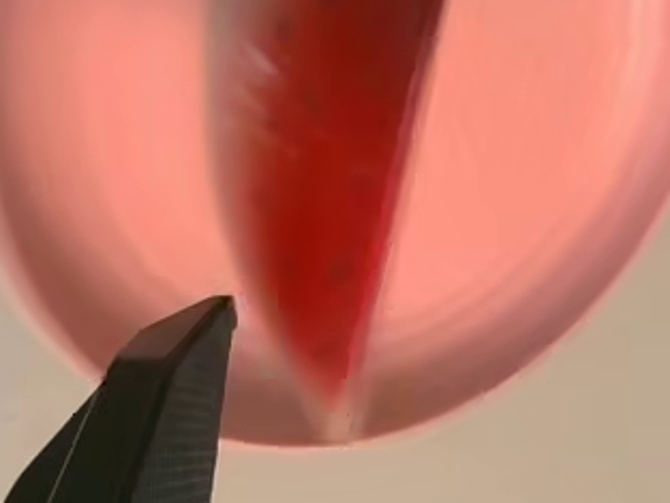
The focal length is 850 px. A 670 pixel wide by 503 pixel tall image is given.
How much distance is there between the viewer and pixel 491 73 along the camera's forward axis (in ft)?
0.747

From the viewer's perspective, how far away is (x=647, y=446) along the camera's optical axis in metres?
0.353

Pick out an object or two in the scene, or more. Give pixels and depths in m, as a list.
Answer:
- pink plate [585, 39]: 0.233 m
- red watermelon wedge [341, 84]: 0.212 m

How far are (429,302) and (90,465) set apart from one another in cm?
17.9

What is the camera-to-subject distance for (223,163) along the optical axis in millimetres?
211

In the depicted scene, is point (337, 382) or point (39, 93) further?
point (337, 382)

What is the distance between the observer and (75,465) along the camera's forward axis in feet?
0.292

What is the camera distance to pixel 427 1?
0.210 m

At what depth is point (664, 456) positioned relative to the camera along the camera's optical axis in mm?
363

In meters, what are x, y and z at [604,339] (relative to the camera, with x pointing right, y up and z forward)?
(0.100, -0.033, 0.306)

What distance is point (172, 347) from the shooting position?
108 millimetres

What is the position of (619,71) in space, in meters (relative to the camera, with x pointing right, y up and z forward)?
(0.084, 0.053, 0.243)

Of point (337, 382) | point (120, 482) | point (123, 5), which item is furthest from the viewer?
point (337, 382)

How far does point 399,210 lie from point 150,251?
70 millimetres

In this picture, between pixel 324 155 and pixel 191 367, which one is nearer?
pixel 191 367

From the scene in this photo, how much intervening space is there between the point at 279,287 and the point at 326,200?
0.091ft

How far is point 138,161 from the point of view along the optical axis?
0.668 feet

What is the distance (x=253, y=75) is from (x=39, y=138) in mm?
50
